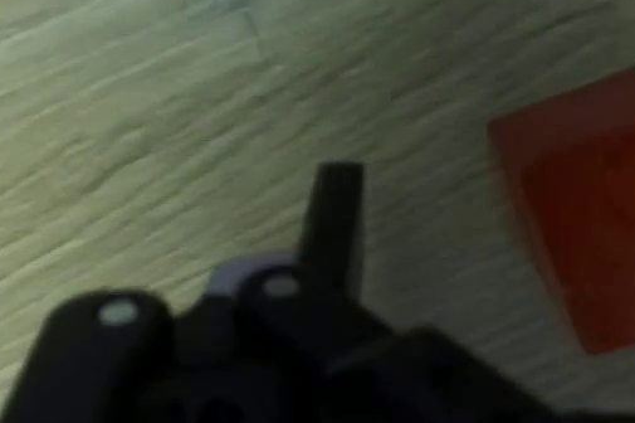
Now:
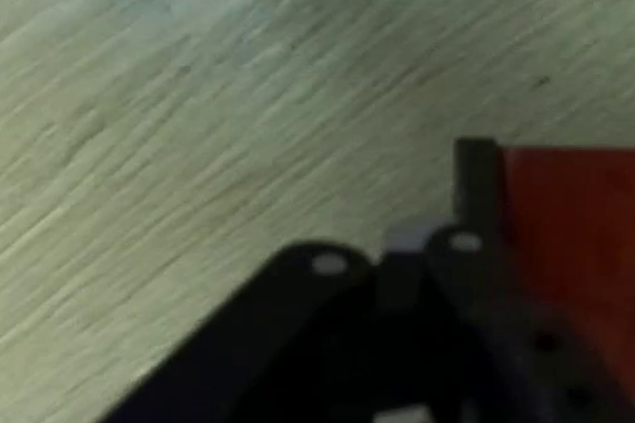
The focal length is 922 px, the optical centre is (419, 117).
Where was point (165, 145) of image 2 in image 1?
[219, 186]
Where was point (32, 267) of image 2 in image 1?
[29, 305]
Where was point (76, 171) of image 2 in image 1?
[104, 200]
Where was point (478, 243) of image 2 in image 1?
on the gripper
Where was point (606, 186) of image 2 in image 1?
moved
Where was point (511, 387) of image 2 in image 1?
on the gripper
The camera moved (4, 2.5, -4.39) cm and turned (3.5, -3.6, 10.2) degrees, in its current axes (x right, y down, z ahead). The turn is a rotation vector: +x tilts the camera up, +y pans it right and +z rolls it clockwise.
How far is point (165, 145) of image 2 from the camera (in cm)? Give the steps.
Match in image 1: (219, 186)
Lens distortion: small
With the camera's turn undone = (219, 186) rotated by (-3.5, 3.6, -10.2) degrees = (298, 271)
Disparity in x = 298 - 165 = 133 px
Pixels from centre = 298 - 419 = -121 px
Depth = (focal length * move right - pixels from centre * move ahead) / disparity = (922 * 4 - (-121) * (-4.39)) / 133 = (3688 - 531.19) / 133 = 3156.81 / 133 = 23.7 cm
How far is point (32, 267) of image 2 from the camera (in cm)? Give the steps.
Match in image 1: (29, 305)
Lens distortion: small
With the camera's turn undone = (29, 305) rotated by (-3.5, 3.6, -10.2) degrees = (133, 420)
Disparity in y = 420 - 267 = 153 px
Pixels from centre = 420 - 117 = 303 px
Depth = (focal length * move down - pixels from centre * move ahead) / disparity = (922 * 2.5 - 303 * (-4.39)) / 153 = (2305 - (-1330.17)) / 153 = 3635.17 / 153 = 23.8 cm
